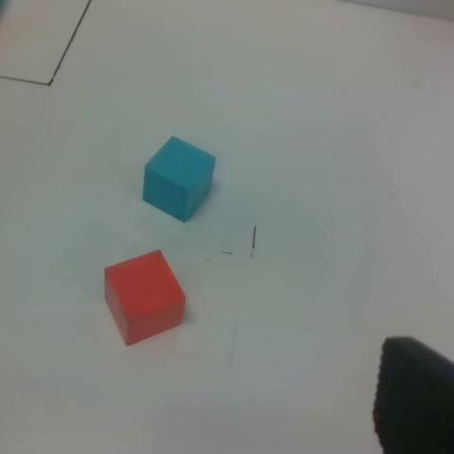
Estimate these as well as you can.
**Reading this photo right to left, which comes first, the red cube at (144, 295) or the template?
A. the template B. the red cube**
B

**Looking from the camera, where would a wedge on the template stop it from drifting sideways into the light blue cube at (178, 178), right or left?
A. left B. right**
B

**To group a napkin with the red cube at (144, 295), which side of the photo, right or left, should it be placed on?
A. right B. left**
B

